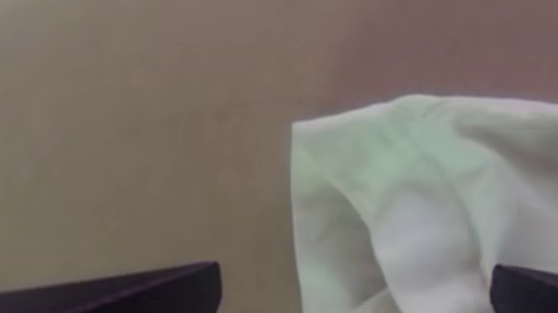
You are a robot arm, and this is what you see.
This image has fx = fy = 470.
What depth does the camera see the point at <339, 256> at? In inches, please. Approximately 5.6 inches.
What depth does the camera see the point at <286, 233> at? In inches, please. Approximately 6.9 inches.
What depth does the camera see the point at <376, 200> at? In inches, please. Approximately 5.1 inches.
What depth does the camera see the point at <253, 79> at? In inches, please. Approximately 7.7 inches.
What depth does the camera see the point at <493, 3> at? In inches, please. Approximately 7.2 inches.
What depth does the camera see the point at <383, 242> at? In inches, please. Approximately 4.8 inches.
